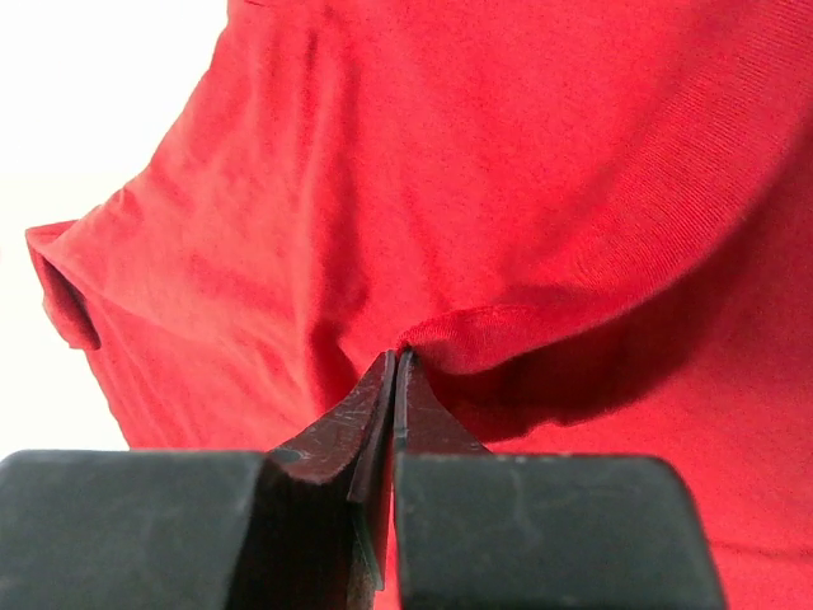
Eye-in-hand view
Does the hand's line of travel pass the red shirt seen at (x=507, y=192) at a distance of 3 cm or less?
No

What's the approach-axis offset to the red shirt seen at (x=507, y=192) from the fingertips in cm?
4.7

